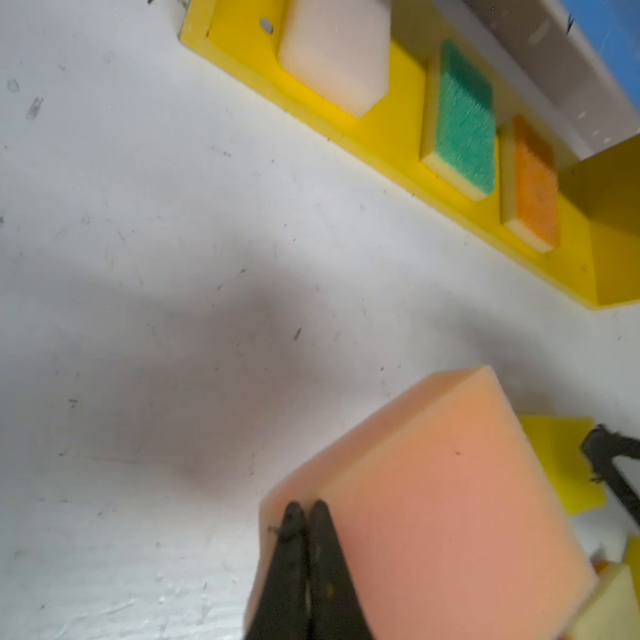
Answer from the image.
Turn this picture upside down. Is the smooth rounded peach foam block at column 468, row 561 then on the right or left of the white sponge at column 336, row 41?
Answer:
left
Told to pick the object farther right in the photo, which should the robot choose: the smooth rounded peach foam block at column 468, row 561 or the white sponge at column 336, row 41?
Answer:
the smooth rounded peach foam block
Zoomed in at the bottom of this image and scrolling up, which of the orange-topped sponge at column 528, row 158 or the white sponge at column 336, row 41 comes into view first?
Answer:
the orange-topped sponge
